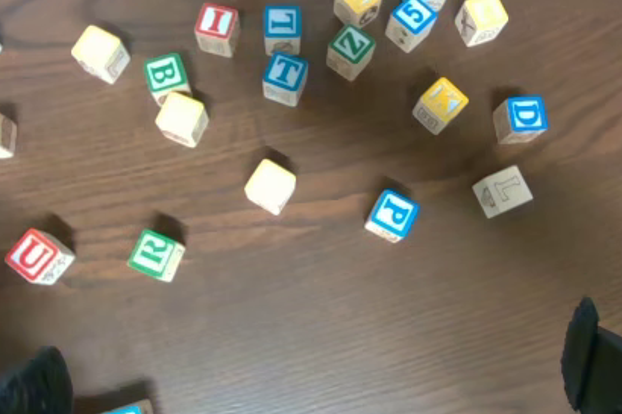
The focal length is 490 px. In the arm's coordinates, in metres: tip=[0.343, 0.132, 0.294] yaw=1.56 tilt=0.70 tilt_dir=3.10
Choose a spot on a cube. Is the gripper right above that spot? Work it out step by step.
Cube: at (501, 190)
Spot straight below the gripper: (300, 353)
Gap right in the picture ≈ 0.158 m
Gap up in the picture ≈ 0.126 m
Picture right, in the arm's axes = (cos(yaw), sin(yaw)) = (cos(1.56), sin(1.56)) = (0.011, 1.000)
Picture up, in the arm's axes = (-sin(yaw), cos(yaw)) = (-1.000, 0.011)
Move = gap right × picture right + gap up × picture up = 0.158 × (0.011, 1.000) + 0.126 × (-1.000, 0.011) = (-0.124, 0.159) m
New position = tip + move = (0.343, 0.132) + (-0.124, 0.159) = (0.219, 0.291) m
Length of the move = √((-0.124)² + 0.159²) = 0.202 m
Lined up (within 0.02 m)? 0.202 ≥ 0.02, so no
